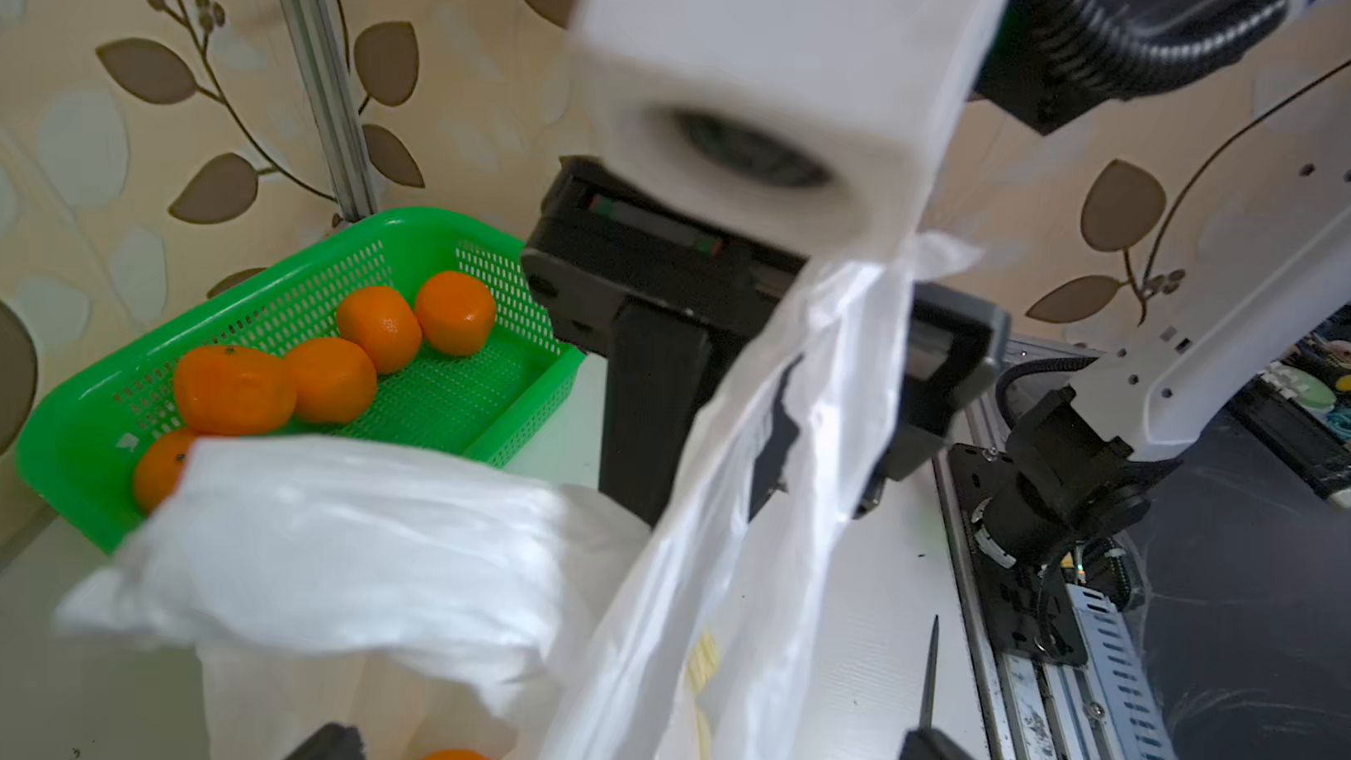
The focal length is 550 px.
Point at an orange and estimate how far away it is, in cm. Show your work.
Location: (331, 365)
Edge pixels: (323, 338), (342, 423)
Size in pixels = sqrt((342 - 323)^2 + (423 - 338)^2) = 87 px
Real size ≈ 6.9 cm
Depth = focal length * real size / size in pixels = 550 * 6.9 / 87 = 43.6 cm
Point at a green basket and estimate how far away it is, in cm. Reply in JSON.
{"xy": [468, 407], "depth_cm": 52.0}
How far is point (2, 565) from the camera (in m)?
0.396
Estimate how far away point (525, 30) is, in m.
0.575
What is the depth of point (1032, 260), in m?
0.624
